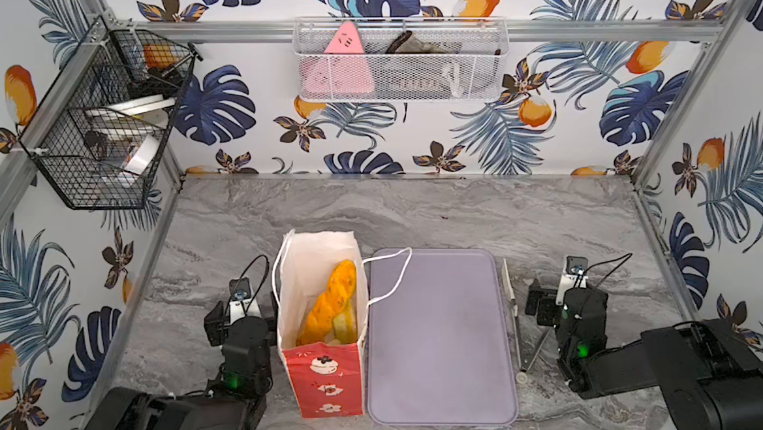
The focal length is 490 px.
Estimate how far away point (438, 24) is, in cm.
95.2
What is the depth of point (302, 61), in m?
0.958
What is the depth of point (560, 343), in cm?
80.1
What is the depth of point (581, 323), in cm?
75.0
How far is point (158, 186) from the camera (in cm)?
120.8
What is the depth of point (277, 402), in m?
0.881
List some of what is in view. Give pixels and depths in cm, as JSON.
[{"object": "metal items in black basket", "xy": [125, 134], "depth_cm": 83.4}, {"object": "dark items in mesh basket", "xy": [411, 66], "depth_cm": 96.0}, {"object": "black wire basket", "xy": [102, 134], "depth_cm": 82.5}, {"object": "pink triangular item", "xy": [341, 70], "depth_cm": 88.5}]
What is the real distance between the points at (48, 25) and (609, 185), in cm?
121.5
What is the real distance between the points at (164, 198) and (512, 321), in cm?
89.3
